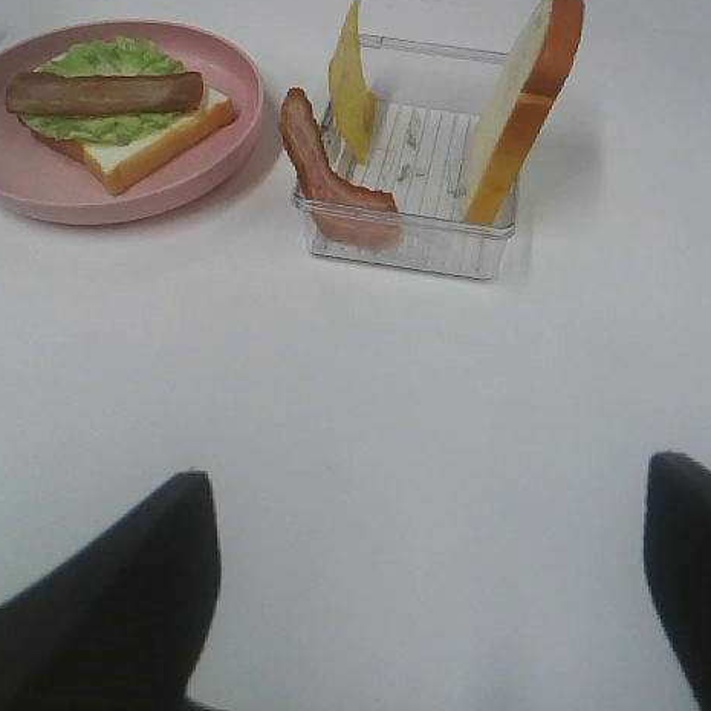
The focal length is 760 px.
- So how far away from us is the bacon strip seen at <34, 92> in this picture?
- 20 in.
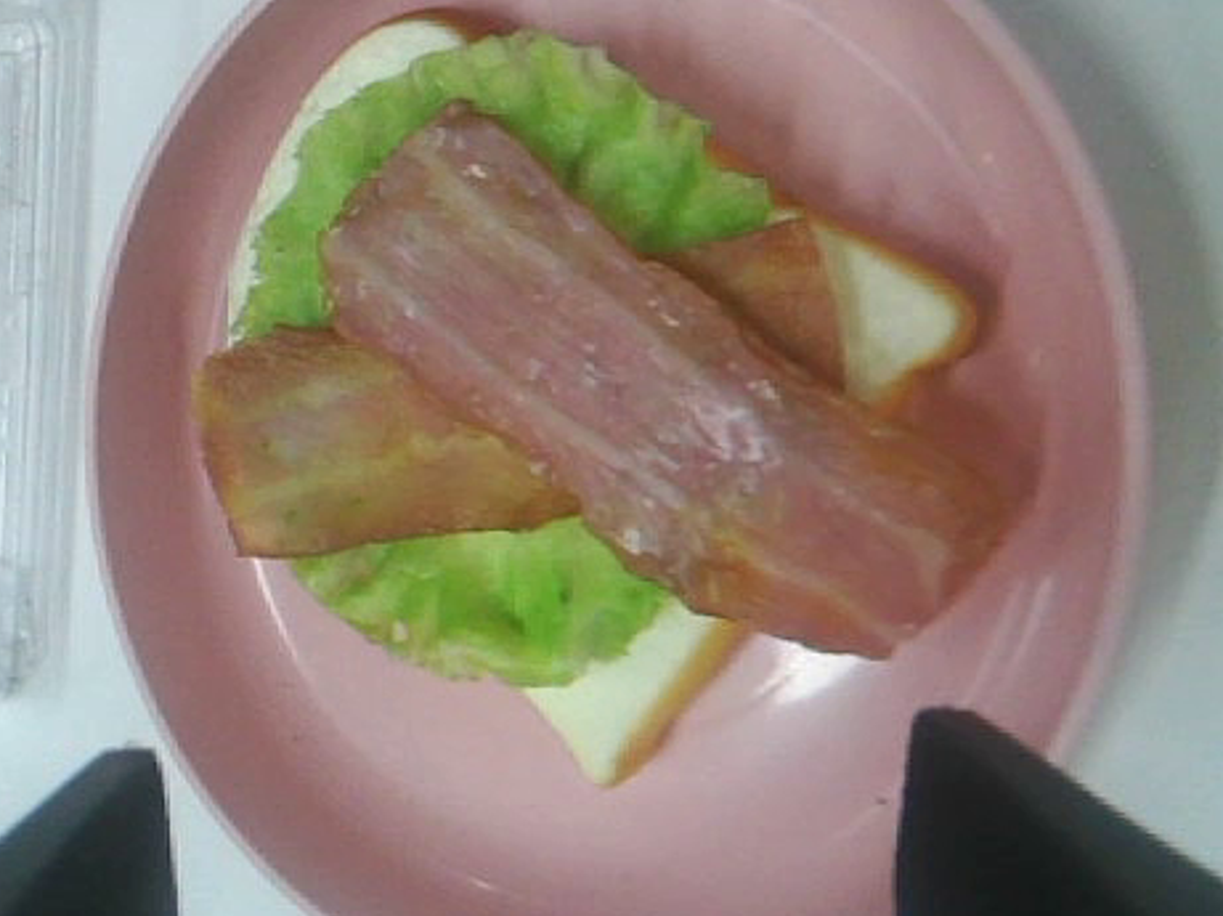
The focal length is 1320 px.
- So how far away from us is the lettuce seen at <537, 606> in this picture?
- 9 in.
